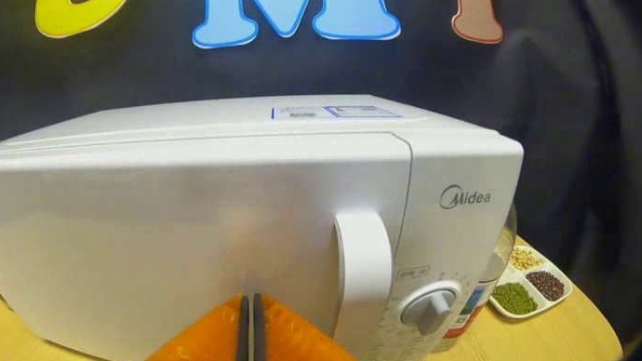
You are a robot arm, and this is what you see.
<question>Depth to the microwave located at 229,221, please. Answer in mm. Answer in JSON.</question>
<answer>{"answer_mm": 124}</answer>
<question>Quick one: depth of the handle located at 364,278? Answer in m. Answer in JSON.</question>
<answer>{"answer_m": 0.114}</answer>
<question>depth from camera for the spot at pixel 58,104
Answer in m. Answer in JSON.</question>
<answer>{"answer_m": 0.429}</answer>
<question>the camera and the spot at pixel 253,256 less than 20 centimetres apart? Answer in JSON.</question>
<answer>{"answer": true}</answer>
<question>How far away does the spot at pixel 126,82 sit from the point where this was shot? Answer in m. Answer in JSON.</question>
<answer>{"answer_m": 0.446}</answer>
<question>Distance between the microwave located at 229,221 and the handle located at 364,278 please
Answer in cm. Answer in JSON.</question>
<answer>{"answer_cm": 6.2}</answer>
